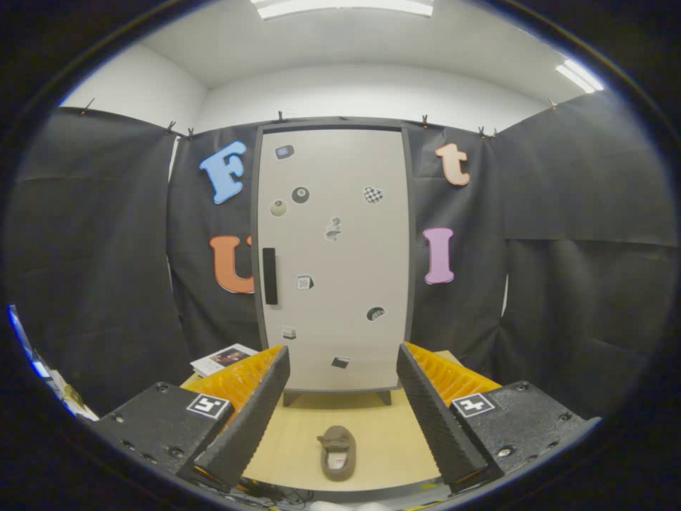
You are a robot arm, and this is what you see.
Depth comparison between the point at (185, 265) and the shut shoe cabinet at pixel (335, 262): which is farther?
The point at (185, 265)
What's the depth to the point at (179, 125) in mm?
Roughly 951 millimetres
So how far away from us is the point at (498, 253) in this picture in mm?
Roughly 1097 millimetres
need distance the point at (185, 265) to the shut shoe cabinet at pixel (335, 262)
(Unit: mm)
Roughly 926 millimetres
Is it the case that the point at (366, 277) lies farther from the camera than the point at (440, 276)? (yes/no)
No
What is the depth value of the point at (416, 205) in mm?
Roughly 1092 millimetres
